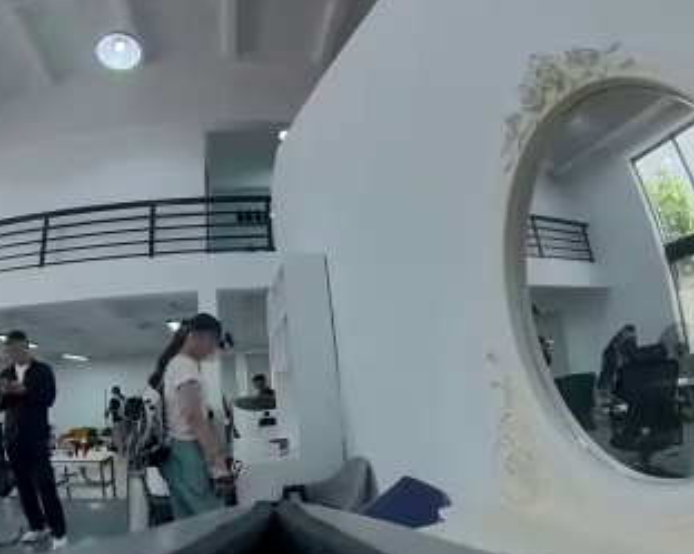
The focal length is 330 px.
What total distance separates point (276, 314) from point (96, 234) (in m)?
3.130

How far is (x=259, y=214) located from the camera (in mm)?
4507

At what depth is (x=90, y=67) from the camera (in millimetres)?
3865

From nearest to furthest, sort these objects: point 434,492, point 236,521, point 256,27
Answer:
point 236,521
point 434,492
point 256,27

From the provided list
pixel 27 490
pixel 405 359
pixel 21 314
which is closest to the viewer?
pixel 405 359

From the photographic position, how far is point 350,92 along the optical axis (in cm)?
149.7

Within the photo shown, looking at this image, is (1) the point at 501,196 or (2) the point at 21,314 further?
(2) the point at 21,314

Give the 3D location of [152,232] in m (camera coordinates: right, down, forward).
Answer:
(-2.459, -0.649, 3.870)

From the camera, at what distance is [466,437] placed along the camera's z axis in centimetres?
75.4

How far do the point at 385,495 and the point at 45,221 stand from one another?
16.325ft

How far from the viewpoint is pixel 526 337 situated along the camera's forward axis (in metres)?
0.619

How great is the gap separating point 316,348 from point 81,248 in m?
3.680

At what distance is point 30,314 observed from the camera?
125.30 inches

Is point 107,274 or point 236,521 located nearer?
point 236,521

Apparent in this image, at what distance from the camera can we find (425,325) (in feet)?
3.154

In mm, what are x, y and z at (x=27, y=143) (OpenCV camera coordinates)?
(-4612, -2281, 3598)

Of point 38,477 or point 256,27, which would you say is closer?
point 38,477

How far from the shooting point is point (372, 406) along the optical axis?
132.9cm

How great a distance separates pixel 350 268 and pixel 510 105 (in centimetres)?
104.2

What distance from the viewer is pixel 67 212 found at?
3.529m

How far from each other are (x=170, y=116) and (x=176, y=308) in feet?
9.660

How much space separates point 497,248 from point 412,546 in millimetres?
699

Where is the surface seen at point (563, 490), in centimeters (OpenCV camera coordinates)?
(38.6, 33.8, 46.7)
